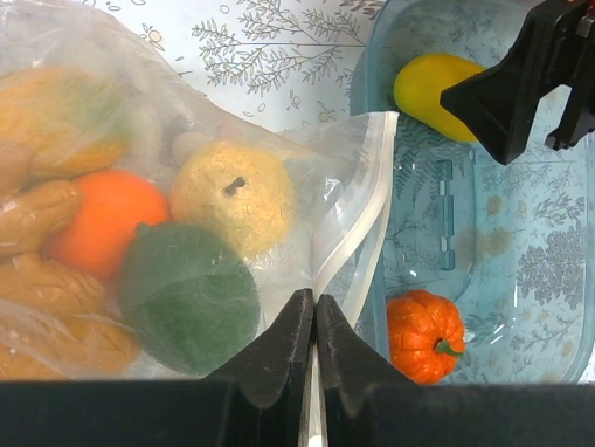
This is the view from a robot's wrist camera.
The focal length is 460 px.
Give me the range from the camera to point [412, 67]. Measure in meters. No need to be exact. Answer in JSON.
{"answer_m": 0.37}
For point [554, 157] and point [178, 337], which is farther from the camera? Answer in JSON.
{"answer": "point [554, 157]"}
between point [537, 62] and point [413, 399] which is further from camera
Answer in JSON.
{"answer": "point [537, 62]"}
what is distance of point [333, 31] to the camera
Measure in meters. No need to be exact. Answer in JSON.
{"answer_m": 0.38}
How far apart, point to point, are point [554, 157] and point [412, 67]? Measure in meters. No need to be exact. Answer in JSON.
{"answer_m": 0.24}
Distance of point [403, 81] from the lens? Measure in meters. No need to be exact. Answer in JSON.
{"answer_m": 0.37}
